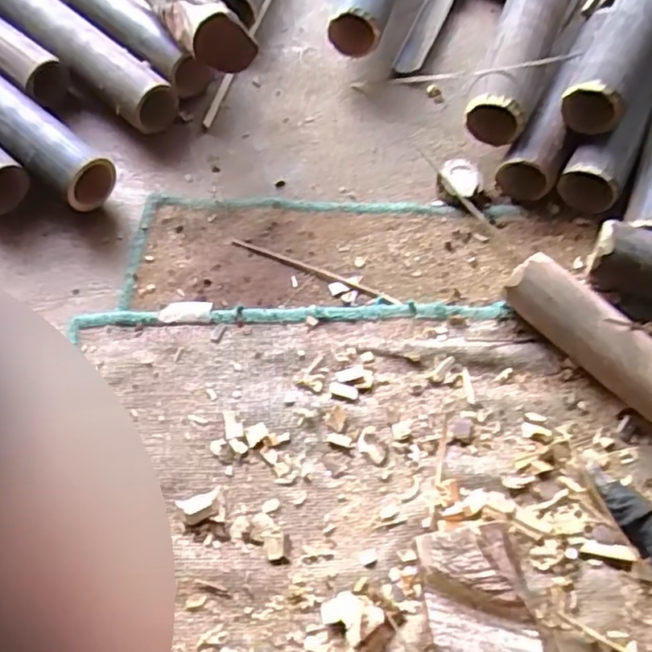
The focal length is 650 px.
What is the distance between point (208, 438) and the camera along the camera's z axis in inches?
21.55

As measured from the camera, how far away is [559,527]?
51.7 cm

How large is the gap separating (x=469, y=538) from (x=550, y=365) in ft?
0.630

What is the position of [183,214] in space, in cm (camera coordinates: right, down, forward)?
(-14.7, -11.5, 65.1)

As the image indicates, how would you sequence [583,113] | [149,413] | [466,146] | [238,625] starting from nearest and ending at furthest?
[238,625]
[149,413]
[583,113]
[466,146]

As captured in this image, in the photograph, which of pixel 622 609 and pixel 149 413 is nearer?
pixel 622 609

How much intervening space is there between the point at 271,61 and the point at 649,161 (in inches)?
16.77

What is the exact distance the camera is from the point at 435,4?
2.554 ft

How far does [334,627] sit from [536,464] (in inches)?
7.96

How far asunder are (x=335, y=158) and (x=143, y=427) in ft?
1.131

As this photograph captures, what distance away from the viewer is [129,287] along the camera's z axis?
2.022 feet

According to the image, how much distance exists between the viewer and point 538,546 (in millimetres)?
508

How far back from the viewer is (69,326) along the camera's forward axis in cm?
59.2

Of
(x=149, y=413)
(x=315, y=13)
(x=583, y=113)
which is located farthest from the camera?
(x=315, y=13)

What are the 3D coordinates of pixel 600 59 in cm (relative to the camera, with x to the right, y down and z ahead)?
(25.8, -25.3, 61.1)

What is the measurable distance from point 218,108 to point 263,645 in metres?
0.540

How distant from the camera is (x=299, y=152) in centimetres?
69.9

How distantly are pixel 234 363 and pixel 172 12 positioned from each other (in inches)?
14.33

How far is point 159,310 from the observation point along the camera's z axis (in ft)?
1.956

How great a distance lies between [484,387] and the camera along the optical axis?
0.569m

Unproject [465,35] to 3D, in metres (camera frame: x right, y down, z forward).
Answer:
(0.169, -0.355, 0.780)

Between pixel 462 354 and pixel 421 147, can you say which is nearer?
pixel 462 354

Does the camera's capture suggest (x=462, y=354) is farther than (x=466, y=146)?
No
